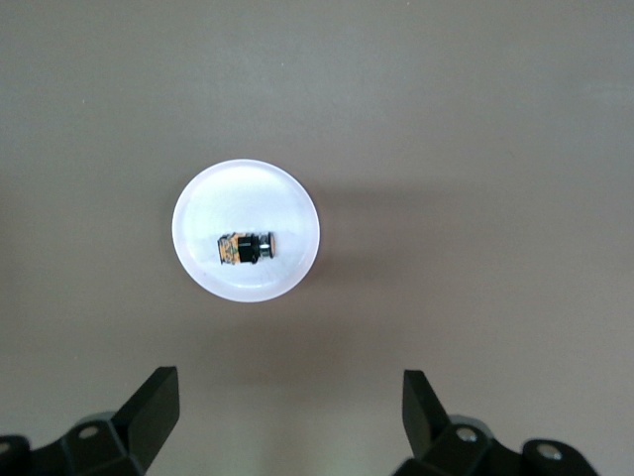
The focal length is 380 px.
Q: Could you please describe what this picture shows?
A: A small orange and black object sits on a round white plate on a plain greyish-beige surface, with two black gripper fingers visible at the bottom of the view.
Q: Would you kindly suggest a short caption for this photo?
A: Gripper above a small item on a plate
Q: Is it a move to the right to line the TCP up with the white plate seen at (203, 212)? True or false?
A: false
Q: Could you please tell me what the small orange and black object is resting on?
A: A round white plate
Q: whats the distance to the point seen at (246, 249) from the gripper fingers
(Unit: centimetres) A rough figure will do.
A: 32 centimeters
